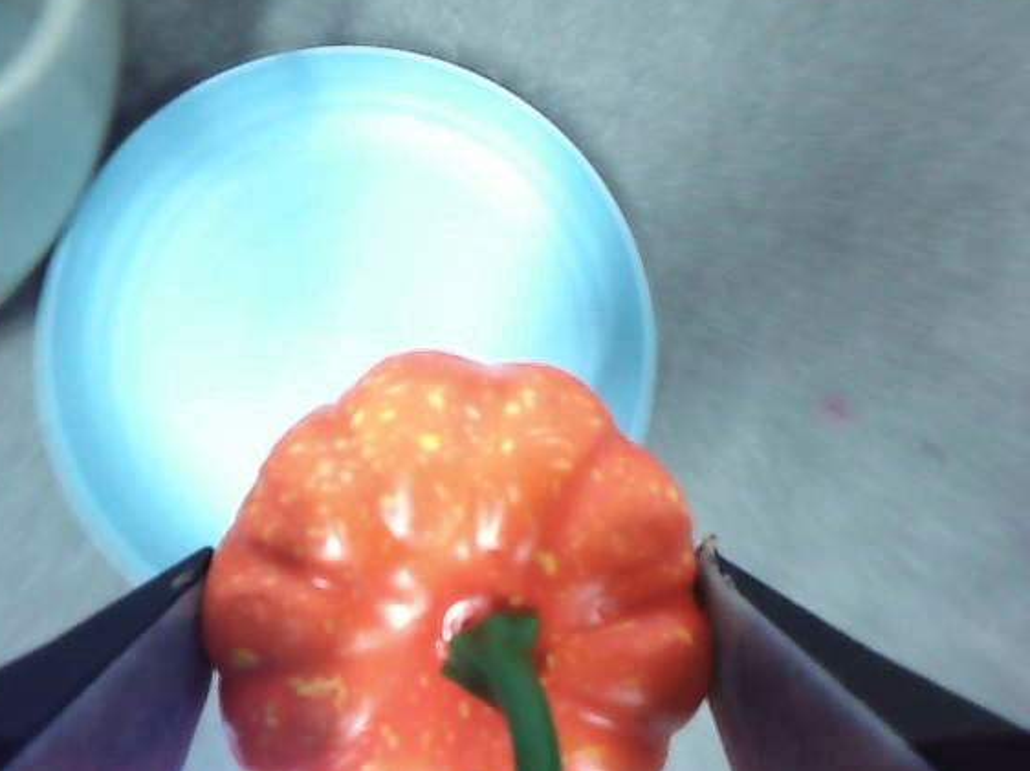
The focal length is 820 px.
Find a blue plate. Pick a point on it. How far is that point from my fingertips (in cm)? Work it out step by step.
Where the fingertips would meet: pixel (457, 570), depth ≈ 13.4 cm
Blue plate: pixel (330, 211), depth ≈ 29.7 cm
Ahead = object depth - fingertip depth = 29.7 - 13.4 = 16.3 cm
Right of the fingertips ≈ -4.6 cm
Down from the fingertips ≈ -9.8 cm
Distance = √(ahead² + right² + down²) = √(16.3² + (-4.6)² + (-9.8)²) = 19.6 cm
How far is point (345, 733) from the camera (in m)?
0.11
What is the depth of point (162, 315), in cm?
29.3
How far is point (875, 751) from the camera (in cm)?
8.8
